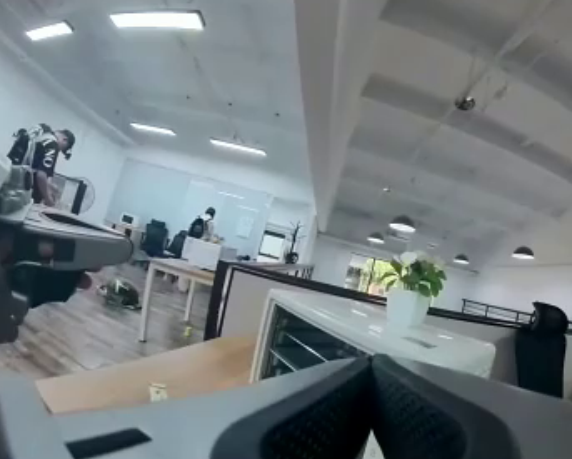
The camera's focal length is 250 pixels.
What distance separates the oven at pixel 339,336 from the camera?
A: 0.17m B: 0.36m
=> B
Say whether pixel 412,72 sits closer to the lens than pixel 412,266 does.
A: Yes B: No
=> B
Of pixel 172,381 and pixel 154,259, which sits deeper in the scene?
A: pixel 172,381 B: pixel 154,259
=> B
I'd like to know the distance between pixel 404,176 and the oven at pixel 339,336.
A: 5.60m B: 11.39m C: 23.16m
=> A
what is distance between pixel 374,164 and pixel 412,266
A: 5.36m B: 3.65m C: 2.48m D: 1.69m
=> A
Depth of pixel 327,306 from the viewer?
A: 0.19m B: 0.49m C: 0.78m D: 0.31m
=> B
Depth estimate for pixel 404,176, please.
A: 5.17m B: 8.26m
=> A
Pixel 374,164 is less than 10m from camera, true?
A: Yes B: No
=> A
